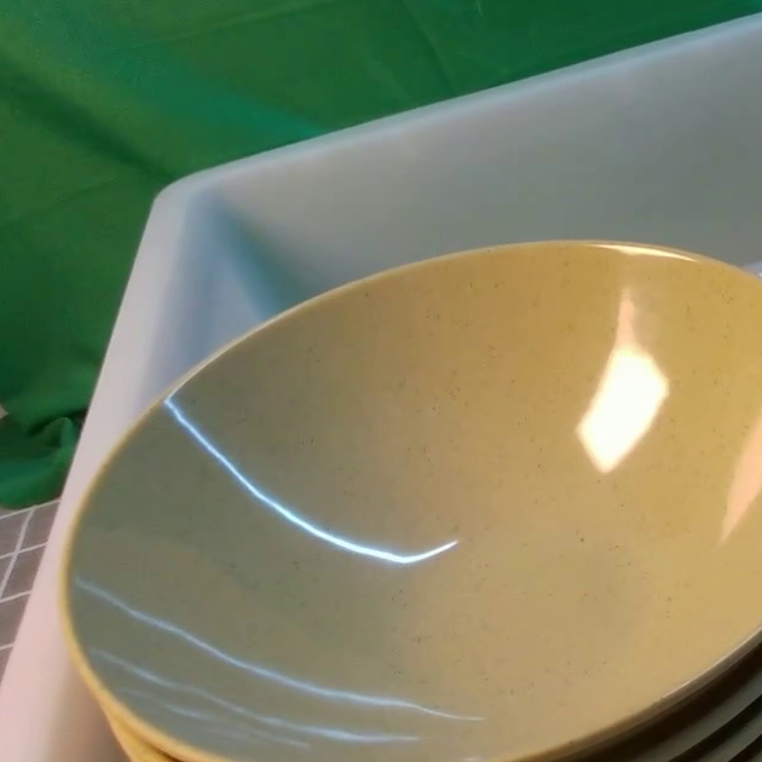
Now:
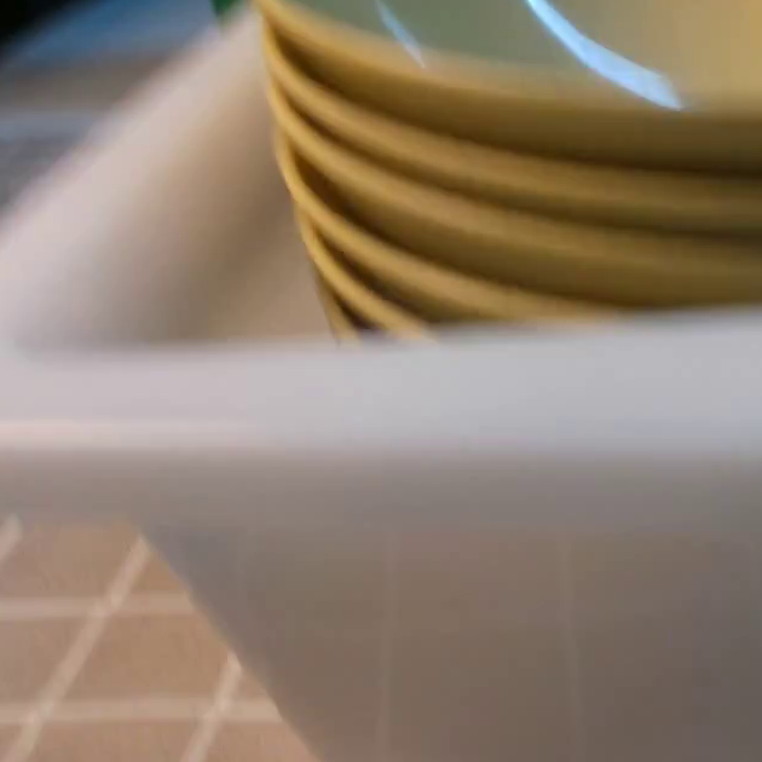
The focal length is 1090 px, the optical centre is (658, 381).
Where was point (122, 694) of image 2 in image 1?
out of view
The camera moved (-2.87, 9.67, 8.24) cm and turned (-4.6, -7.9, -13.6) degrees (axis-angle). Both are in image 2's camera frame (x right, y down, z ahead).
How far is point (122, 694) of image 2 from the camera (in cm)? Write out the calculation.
Match in image 1: out of view, so can't triangulate
Depth by eye: about 27.6 cm
